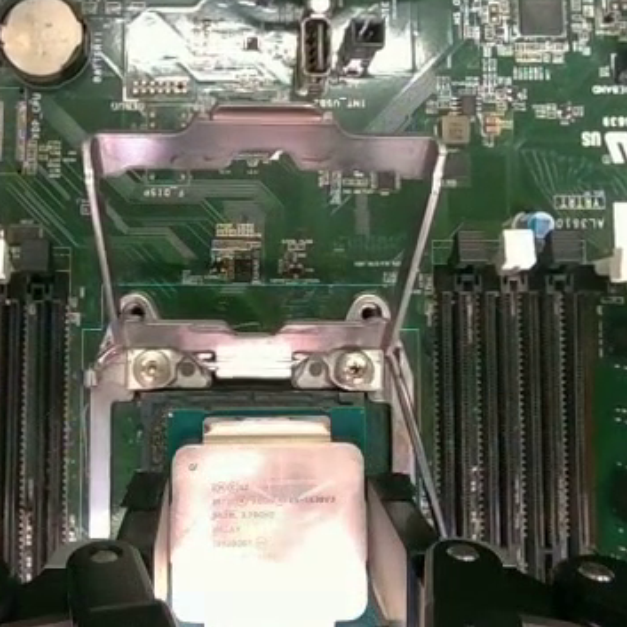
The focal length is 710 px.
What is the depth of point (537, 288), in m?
0.162
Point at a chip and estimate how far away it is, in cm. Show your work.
Location: (542, 4)
Endpoints: (517, 13), (563, 13)
Apparent size = 563 - 517 = 46 px
Physical size ≈ 1.1 cm
Distance = focal length × physical size / apparent size = 710 × 1.1 / 46 = 17.0 cm
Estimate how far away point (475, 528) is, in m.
0.162
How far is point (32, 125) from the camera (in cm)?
17.2
